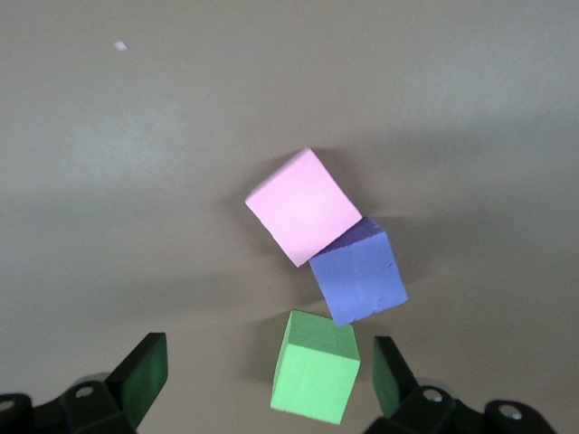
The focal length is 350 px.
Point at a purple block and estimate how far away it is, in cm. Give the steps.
Position in the image: (360, 273)
Edges: (319, 286), (393, 257)
Size in the image = sqrt((393 - 319)^2 + (286 - 257)^2) = 79 px
Physical size: about 5.9 cm
Depth = focal length * physical size / size in the image = 350 * 5.9 / 79 = 26.1 cm
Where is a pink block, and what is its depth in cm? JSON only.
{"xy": [304, 205], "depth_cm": 24.8}
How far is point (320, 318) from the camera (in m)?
0.324
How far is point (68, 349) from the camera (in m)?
0.341
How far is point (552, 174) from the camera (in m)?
0.301
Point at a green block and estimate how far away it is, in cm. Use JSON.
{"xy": [315, 365], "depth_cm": 27.8}
